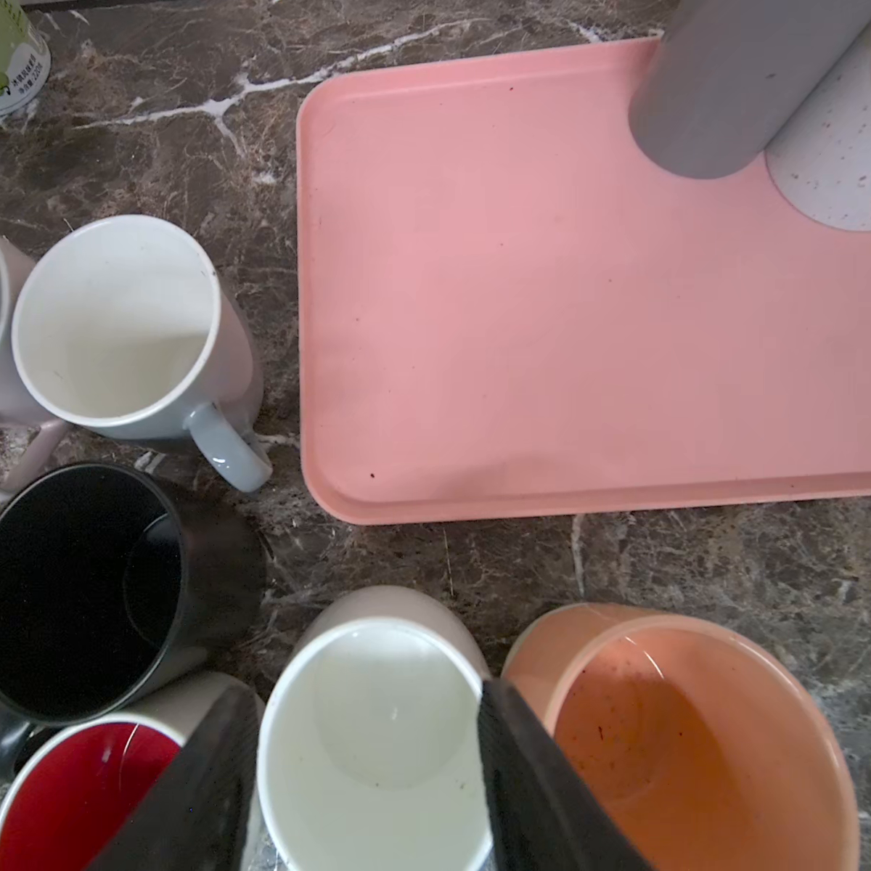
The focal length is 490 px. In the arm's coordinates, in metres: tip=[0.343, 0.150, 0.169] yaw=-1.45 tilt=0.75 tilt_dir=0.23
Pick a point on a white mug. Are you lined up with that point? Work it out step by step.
White mug: at (374, 725)
Spot straight below the gripper: (395, 628)
Error right in the picture: about -0.011 m
Error up in the picture: about -0.041 m
Picture right, in the arm's axes = (cos(yaw), sin(yaw)) = (cos(-1.45), sin(-1.45)) = (0.121, -0.993)
Picture up, in the arm's axes = (-sin(yaw), cos(yaw)) = (0.993, 0.121)
Move = error right * picture right + error up * picture up = -0.011 * (0.121, -0.993) + (-0.041) * (0.993, 0.121) = (-0.042, 0.006) m
Goal = tip + move = (0.343, 0.150) + (-0.042, 0.006) = (0.301, 0.156) m
Length of the move = sqrt((-0.042)^2 + 0.006^2) = 0.042 m
Lined up (within 0.02 m)? 0.042 >= 0.02, so no
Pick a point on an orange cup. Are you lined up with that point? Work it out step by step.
Orange cup: at (692, 753)
Spot straight below the gripper: (395, 628)
Error right in the picture: about 0.124 m
Error up in the picture: about -0.043 m
Picture right, in the arm's axes = (cos(yaw), sin(yaw)) = (cos(-1.45), sin(-1.45)) = (0.121, -0.993)
Picture up, in the arm's axes = (-sin(yaw), cos(yaw)) = (0.993, 0.121)
Move = error right * picture right + error up * picture up = 0.124 * (0.121, -0.993) + (-0.043) * (0.993, 0.121) = (-0.028, -0.128) m
Goal = tip + move = (0.343, 0.150) + (-0.028, -0.128) = (0.315, 0.022) m
Length of the move = sqrt((-0.028)^2 + (-0.128)^2) = 0.131 m
Lined up (within 0.02 m)? 0.131 >= 0.02, so no
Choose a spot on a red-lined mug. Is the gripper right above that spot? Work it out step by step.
Red-lined mug: at (80, 799)
Spot straight below the gripper: (395, 628)
Error right in the picture: about -0.126 m
Error up in the picture: about -0.056 m
Picture right, in the arm's axes = (cos(yaw), sin(yaw)) = (cos(-1.45), sin(-1.45)) = (0.121, -0.993)
Picture up, in the arm's axes = (-sin(yaw), cos(yaw)) = (0.993, 0.121)
Move = error right * picture right + error up * picture up = -0.126 * (0.121, -0.993) + (-0.056) * (0.993, 0.121) = (-0.071, 0.118) m
Goal = tip + move = (0.343, 0.150) + (-0.071, 0.118) = (0.272, 0.268) m
Length of the move = sqrt((-0.071)^2 + 0.118^2) = 0.138 m
Lined up (within 0.02 m)? 0.138 >= 0.02, so no
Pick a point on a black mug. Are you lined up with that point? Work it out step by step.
Black mug: at (71, 588)
Spot straight below the gripper: (395, 628)
Error right in the picture: about -0.141 m
Error up in the picture: about 0.020 m
Picture right, in the arm's axes = (cos(yaw), sin(yaw)) = (cos(-1.45), sin(-1.45)) = (0.121, -0.993)
Picture up, in the arm's axes = (-sin(yaw), cos(yaw)) = (0.993, 0.121)
Move = error right * picture right + error up * picture up = -0.141 * (0.121, -0.993) + 0.020 * (0.993, 0.121) = (0.003, 0.142) m
Goal = tip + move = (0.343, 0.150) + (0.003, 0.142) = (0.346, 0.292) m
Length of the move = sqrt(0.003^2 + 0.142^2) = 0.142 m
Lined up (within 0.02 m)? 0.142 >= 0.02, so no
